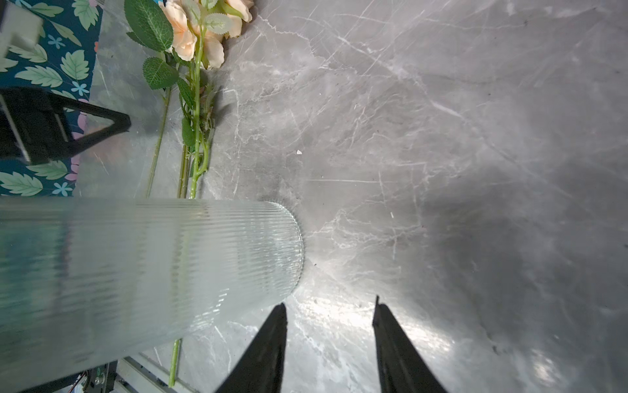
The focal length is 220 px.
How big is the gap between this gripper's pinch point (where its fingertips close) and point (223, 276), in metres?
0.077

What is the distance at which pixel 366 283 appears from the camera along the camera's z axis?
0.527ft

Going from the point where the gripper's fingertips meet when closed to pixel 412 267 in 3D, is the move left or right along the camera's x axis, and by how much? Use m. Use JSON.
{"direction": "right", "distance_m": 0.058}

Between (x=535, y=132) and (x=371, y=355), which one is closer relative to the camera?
(x=535, y=132)

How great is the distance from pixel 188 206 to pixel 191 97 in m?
0.176

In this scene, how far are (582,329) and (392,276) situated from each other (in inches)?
3.62

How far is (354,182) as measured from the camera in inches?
6.87

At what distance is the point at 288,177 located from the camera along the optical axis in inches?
8.17

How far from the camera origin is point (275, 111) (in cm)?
22.5

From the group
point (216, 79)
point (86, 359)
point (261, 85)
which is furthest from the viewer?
point (216, 79)

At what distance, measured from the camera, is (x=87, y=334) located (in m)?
0.093

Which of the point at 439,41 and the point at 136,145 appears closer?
the point at 439,41

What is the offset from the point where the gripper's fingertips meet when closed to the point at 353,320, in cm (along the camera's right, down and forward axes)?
(2.0, 4.0, 6.8)

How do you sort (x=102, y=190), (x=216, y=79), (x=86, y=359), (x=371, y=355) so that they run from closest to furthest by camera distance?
(x=86, y=359), (x=371, y=355), (x=216, y=79), (x=102, y=190)

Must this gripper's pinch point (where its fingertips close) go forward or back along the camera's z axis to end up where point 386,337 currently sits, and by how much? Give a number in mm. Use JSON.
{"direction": "back", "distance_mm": 21}

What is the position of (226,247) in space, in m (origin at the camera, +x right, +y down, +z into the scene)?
(-0.066, 0.035, 0.142)

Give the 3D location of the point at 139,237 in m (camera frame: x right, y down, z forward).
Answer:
(-0.095, 0.022, 0.110)

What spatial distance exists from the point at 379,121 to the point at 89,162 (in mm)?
657

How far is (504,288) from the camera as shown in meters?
0.123

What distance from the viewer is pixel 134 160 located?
0.378 meters

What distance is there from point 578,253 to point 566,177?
0.120ft

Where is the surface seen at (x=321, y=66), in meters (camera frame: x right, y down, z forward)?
(-0.006, -0.107, 0.203)

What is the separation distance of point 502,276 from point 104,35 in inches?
34.47

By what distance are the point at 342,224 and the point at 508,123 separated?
123mm

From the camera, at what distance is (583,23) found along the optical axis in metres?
0.120

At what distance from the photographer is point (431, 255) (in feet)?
0.467

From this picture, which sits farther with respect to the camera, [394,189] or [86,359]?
[394,189]
